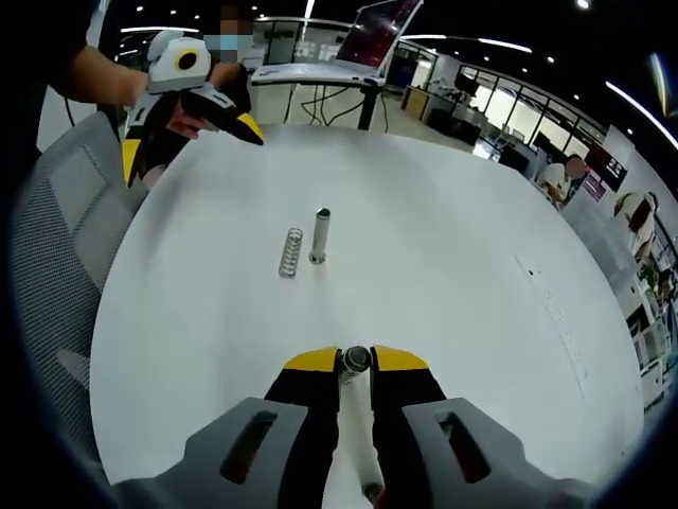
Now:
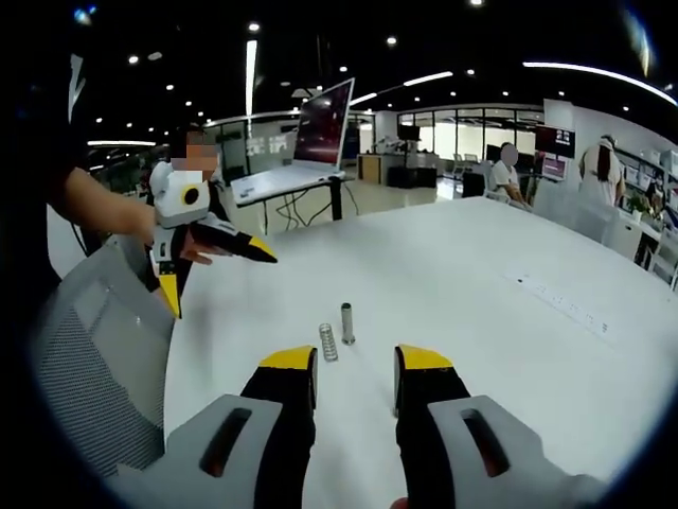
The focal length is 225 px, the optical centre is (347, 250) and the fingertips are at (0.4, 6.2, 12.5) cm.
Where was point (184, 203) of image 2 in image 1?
[178, 67]
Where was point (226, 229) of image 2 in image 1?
[218, 101]
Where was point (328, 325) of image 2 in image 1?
[300, 231]
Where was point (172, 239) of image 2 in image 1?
[154, 105]
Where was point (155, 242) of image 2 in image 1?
[135, 107]
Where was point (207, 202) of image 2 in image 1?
[205, 70]
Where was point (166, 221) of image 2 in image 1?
[155, 86]
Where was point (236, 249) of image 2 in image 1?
[223, 124]
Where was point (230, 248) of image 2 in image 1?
[217, 122]
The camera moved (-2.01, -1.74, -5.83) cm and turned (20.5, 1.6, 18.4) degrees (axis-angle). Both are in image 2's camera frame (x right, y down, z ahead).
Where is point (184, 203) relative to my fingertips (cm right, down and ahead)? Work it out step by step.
Same point in image 1: (178, 67)
Lens distortion: too large to triangulate
Depth by eye ~ 22.0 cm
Right of the camera ~ -20.2 cm
Down from the camera ~ -5.9 cm
From the fingertips = (right, down, depth) - fingertips = (-20.2, -5.9, 22.0) - (0.4, 6.2, 12.5) = (-20.6, -12.1, 9.5) cm
Would closing now pinch that exact spot? no
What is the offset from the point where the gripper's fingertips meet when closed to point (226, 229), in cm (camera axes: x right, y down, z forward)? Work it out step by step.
Same point in image 1: (218, 101)
Lens distortion: too large to triangulate
Depth by eye ~ 28.1 cm
Right of the camera ~ -17.0 cm
Down from the camera ~ -3.0 cm
From the fingertips = (right, down, depth) - fingertips = (-17.0, -3.0, 28.1) - (0.4, 6.2, 12.5) = (-17.4, -9.2, 15.6) cm
Would closing now pinch that exact spot? no
